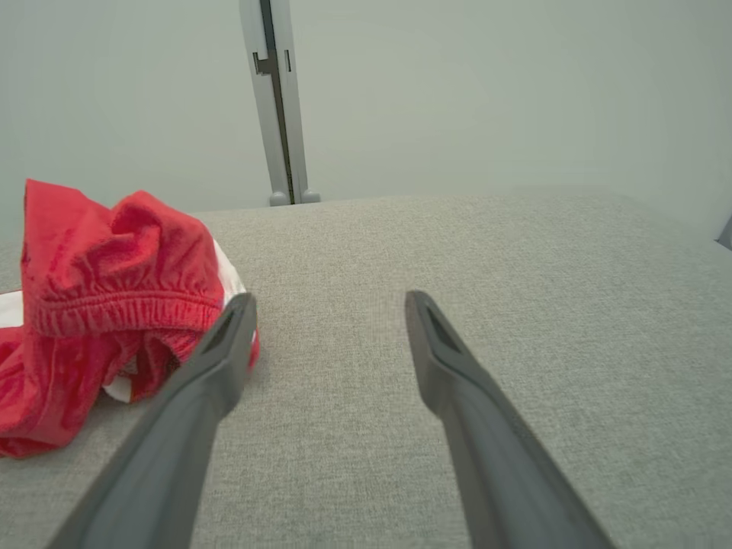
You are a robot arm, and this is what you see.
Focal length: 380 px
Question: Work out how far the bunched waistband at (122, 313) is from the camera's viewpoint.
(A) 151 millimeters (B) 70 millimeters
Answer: (A)

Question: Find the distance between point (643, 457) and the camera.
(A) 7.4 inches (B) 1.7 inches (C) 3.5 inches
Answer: (A)

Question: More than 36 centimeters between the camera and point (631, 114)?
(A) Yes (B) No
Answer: (A)

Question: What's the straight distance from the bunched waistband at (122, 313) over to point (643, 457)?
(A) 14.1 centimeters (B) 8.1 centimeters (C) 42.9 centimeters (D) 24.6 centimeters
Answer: (D)

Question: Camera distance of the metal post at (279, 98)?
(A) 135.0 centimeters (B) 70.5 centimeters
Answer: (B)

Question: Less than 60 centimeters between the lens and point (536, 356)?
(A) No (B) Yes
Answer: (B)

